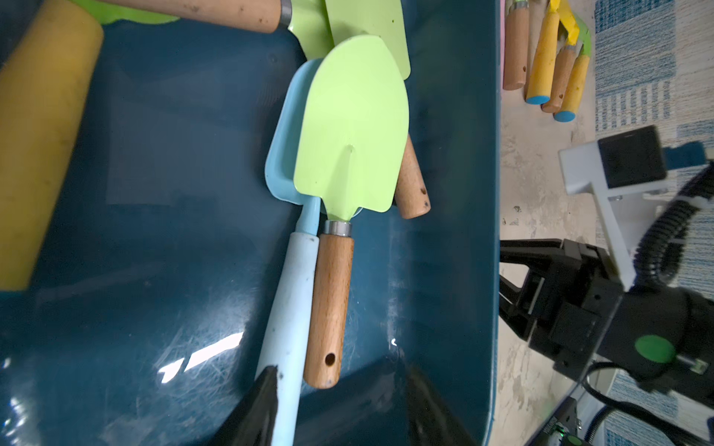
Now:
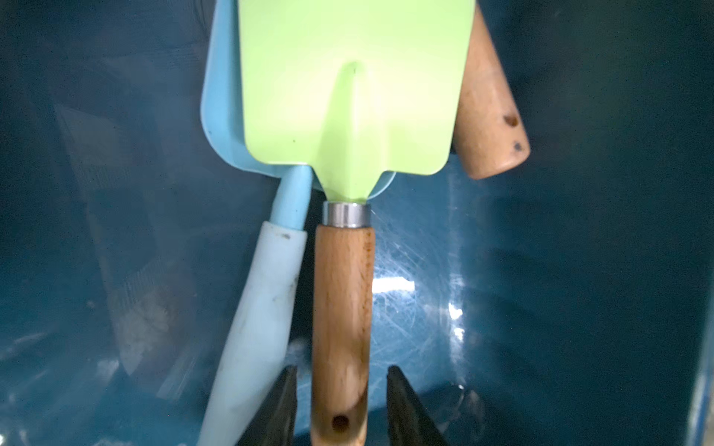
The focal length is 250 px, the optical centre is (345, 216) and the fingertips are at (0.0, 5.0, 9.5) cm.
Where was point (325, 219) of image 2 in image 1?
[327, 231]
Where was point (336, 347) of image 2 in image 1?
[332, 308]
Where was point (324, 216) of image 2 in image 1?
[326, 229]
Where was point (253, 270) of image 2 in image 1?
[288, 261]
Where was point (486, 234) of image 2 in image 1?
[409, 252]
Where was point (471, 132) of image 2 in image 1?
[406, 194]
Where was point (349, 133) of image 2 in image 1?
[346, 182]
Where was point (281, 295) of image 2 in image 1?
[309, 277]
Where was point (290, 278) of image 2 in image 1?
[313, 267]
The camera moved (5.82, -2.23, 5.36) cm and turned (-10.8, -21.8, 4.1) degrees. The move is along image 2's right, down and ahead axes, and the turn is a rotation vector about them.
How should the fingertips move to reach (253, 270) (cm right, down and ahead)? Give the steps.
Same point in image 1: (288, 261)
Lens distortion: small
Without the rotation = (288, 261) rotated by (10.8, 21.8, -4.1) degrees = (386, 213)
Parallax in x = 386 - 253 = 133 px
Pixels from centre = 386 - 345 = 41 px
Depth = (focal length × move right - pixels from centre × move ahead) / parallax = (250 × 5.82 - 41 × 5.36) / 133 = (1455 - 219.76) / 133 = 1235.24 / 133 = 9.3 cm
Right of the camera = (x - centre x) × depth / focal length = (253 - 345) × 9.3 / 250 = -3.4 cm
Down from the camera = (y - centre y) × depth / focal length = (270 - 216) × 9.3 / 250 = 2.0 cm
From the fingertips = (right, down, depth) - fingertips = (-3.4, 2.0, 9.3) - (0.0, 5.0, 9.5) = (-3.4, -3.0, -0.2) cm
Would the fingertips close on that exact spot? no
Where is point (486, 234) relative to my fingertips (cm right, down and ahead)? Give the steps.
Same point in image 1: (409, 252)
Lens distortion: small
Without the rotation = (409, 252) rotated by (10.8, 21.8, -4.1) degrees = (528, 197)
Parallax in x = 528 - 486 = 42 px
Pixels from centre = 528 - 345 = 183 px
Depth = (focal length × move right - pixels from centre × move ahead) / parallax = (250 × 5.82 - 183 × 5.36) / 42 = (1455 - 980.88) / 42 = 474.12 / 42 = 11.3 cm
Right of the camera = (x - centre x) × depth / focal length = (486 - 345) × 11.3 / 250 = 6.4 cm
Down from the camera = (y - centre y) × depth / focal length = (234 - 216) × 11.3 / 250 = 0.8 cm
From the fingertips = (right, down, depth) - fingertips = (6.4, 0.8, 11.3) - (0.0, 5.0, 9.5) = (6.4, -4.2, 1.8) cm
Would the fingertips close on that exact spot? no
